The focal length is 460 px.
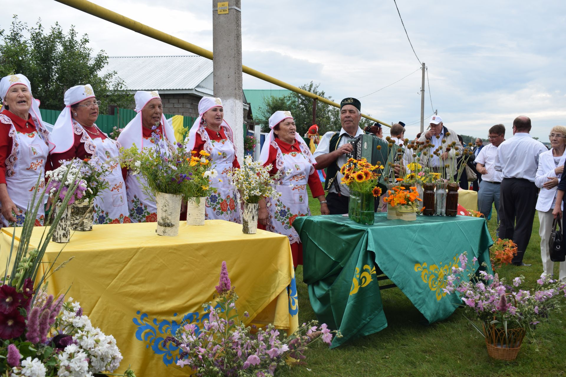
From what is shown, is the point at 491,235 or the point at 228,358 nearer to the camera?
the point at 228,358

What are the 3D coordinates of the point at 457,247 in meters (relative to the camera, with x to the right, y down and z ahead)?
(1.57, 0.53, 4.14)

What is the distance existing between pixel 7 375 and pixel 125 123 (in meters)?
10.2

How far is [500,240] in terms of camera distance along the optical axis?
616cm

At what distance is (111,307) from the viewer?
254 centimetres

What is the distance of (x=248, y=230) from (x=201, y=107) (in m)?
1.93

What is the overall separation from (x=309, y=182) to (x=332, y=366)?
2223mm

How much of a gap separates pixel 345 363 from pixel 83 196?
6.92 ft

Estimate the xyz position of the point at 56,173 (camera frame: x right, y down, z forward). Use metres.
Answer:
(-1.22, -0.08, 2.49)

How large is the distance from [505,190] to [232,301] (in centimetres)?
520

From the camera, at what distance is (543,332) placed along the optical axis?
152 inches

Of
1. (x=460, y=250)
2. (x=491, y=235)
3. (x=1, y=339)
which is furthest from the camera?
(x=491, y=235)

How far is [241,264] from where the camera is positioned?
2.99m

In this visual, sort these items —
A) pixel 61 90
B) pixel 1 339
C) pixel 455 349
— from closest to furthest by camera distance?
1. pixel 1 339
2. pixel 455 349
3. pixel 61 90

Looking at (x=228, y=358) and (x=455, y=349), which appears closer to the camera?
(x=228, y=358)

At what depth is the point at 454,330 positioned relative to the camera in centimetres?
392

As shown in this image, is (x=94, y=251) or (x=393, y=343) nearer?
(x=94, y=251)

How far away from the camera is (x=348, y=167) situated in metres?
3.90

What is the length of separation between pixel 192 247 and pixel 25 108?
197 centimetres

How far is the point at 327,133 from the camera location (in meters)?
5.02

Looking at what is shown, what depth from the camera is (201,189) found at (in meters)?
3.31

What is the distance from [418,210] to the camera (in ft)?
13.7

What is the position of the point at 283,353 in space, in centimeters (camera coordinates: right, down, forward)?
(0, 89, 248)
